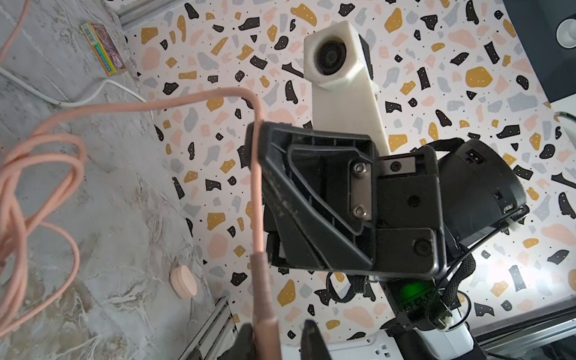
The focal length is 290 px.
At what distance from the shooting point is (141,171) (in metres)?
0.534

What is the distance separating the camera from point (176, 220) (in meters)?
0.605

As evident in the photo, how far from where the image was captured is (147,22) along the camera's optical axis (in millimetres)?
747

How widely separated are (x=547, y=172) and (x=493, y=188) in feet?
2.506

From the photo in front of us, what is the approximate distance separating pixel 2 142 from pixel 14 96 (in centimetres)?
6.8

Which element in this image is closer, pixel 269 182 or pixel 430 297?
pixel 269 182

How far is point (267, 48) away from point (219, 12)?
0.514ft

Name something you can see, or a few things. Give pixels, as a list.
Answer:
- pink cable (153,103)

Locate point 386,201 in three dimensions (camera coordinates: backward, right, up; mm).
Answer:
(-158, 53, -11)

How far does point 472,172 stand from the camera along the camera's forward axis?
0.204 metres

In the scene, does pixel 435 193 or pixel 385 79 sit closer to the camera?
pixel 435 193

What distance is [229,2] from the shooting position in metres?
0.753

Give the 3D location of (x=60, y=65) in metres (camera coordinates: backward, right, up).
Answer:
(-0.413, -0.341, 0.161)

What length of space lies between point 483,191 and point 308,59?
14.2 cm

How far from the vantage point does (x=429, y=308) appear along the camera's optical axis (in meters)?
0.240

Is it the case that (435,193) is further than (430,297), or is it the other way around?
(430,297)

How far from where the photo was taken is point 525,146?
0.762 meters

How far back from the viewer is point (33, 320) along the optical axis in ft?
0.835
